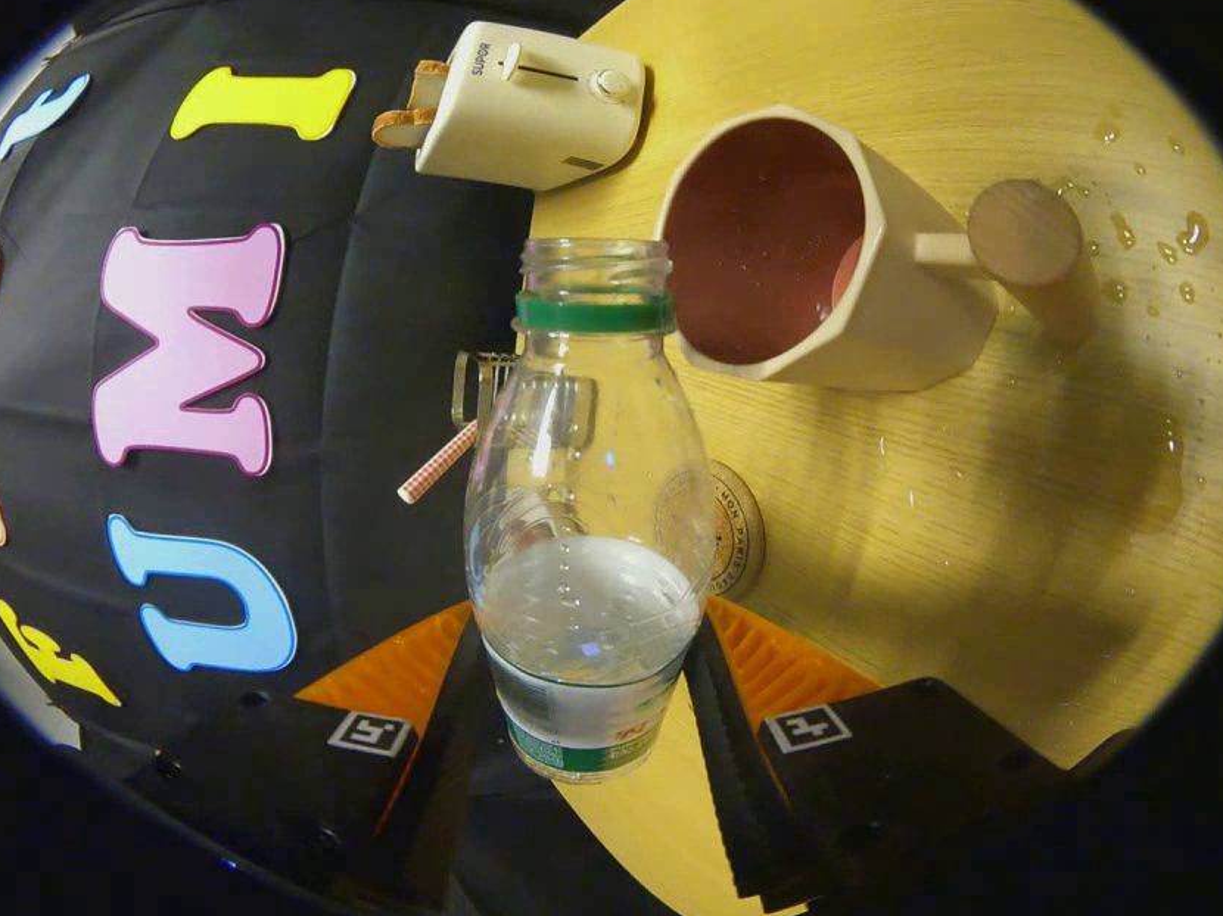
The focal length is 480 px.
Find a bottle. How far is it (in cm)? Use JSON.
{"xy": [591, 494], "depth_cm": 9.0}
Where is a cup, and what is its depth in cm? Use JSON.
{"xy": [814, 305], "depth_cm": 18.5}
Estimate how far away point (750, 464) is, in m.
0.262
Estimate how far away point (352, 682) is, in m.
0.084
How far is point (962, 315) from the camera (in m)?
0.121
